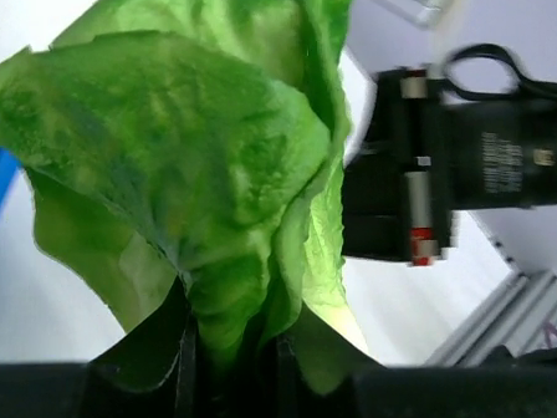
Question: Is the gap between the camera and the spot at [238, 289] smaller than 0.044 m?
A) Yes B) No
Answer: B) No

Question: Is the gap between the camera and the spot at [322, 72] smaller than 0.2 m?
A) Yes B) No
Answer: A) Yes

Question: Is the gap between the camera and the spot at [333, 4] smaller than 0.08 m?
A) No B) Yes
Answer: A) No

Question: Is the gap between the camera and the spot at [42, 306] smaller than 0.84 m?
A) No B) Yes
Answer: B) Yes

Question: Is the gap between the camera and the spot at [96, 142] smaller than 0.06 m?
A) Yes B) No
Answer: B) No

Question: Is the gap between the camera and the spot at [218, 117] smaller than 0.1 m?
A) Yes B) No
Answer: A) Yes

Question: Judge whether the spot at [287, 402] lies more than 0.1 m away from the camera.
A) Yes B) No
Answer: B) No

